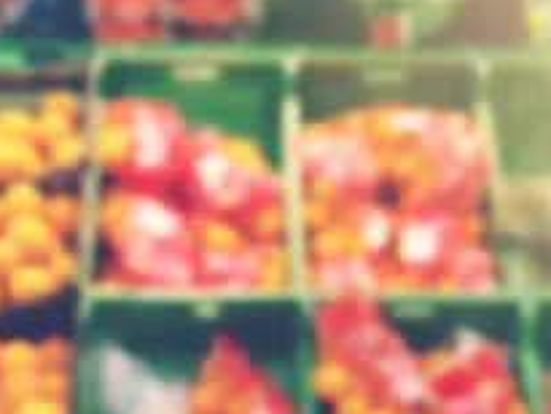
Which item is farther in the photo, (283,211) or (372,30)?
(372,30)

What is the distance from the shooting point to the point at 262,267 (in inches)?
127

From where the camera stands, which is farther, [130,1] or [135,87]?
[130,1]

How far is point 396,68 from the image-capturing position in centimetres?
381

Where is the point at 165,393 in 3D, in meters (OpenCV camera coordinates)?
(-0.25, 0.42, 2.99)

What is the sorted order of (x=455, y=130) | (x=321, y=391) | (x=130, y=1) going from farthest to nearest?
(x=130, y=1) > (x=455, y=130) > (x=321, y=391)

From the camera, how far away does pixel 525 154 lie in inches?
151

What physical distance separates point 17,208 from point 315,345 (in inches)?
31.6

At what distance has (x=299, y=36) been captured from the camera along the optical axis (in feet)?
16.8

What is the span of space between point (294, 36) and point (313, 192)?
1.78 m

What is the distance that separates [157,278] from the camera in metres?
3.12

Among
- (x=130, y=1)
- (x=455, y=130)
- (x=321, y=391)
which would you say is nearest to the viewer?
(x=321, y=391)

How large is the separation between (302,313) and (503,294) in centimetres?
48

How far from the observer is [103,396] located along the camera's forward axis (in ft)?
9.80

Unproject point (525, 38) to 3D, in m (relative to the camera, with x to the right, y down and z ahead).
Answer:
(1.01, -0.68, 5.40)

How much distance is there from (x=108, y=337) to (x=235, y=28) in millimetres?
4131

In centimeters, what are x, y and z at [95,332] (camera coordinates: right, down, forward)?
(-42, 29, 309)

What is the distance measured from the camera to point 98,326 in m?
3.09

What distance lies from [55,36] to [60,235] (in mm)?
2271

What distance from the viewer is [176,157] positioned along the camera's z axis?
3396 millimetres

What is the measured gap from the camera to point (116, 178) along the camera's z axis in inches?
135

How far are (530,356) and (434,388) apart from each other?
0.89ft

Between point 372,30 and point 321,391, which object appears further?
point 372,30
